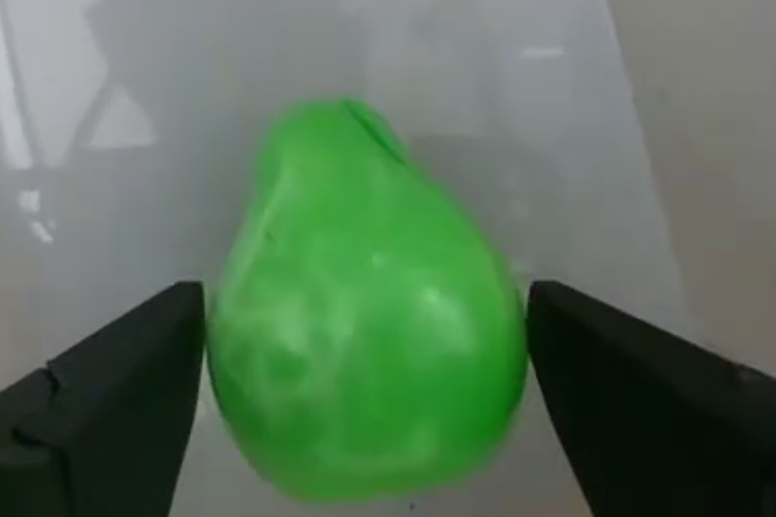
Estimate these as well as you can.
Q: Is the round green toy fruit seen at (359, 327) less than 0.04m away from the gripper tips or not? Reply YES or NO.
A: YES
